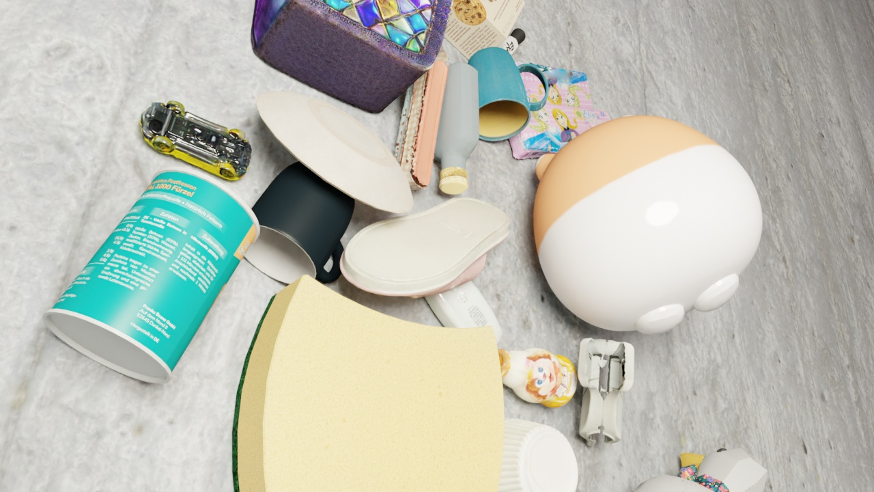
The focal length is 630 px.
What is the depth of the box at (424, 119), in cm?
74.7
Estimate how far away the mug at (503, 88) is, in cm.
84.1
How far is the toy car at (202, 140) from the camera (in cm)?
59.7
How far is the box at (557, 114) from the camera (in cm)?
95.4
